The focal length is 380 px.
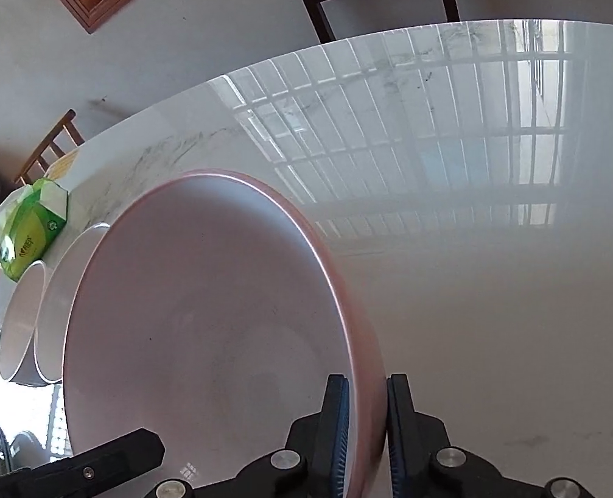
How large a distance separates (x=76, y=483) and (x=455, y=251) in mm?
206

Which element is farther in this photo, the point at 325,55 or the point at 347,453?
the point at 325,55

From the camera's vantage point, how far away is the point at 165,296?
0.17 m

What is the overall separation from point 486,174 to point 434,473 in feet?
0.57

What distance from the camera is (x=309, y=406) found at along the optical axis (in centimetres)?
14.8

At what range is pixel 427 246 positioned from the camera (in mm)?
185

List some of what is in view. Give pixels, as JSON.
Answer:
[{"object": "green tissue pack", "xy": [33, 224]}]

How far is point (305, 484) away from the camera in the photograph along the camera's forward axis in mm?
68

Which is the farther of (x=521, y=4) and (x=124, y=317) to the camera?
(x=521, y=4)

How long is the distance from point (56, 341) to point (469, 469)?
289 millimetres

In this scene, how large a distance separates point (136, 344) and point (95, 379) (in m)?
0.03

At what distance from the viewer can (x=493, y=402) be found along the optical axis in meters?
0.13

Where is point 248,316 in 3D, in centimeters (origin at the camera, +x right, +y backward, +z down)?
(-2.7, -17.0, 3.0)

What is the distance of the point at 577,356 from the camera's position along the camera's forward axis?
124 mm

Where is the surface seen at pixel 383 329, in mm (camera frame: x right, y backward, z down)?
(36, -172, 38)

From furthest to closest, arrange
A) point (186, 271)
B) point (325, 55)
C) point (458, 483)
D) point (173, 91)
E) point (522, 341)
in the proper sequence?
1. point (173, 91)
2. point (325, 55)
3. point (186, 271)
4. point (522, 341)
5. point (458, 483)

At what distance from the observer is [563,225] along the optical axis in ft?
0.51

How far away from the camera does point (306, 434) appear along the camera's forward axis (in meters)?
0.08
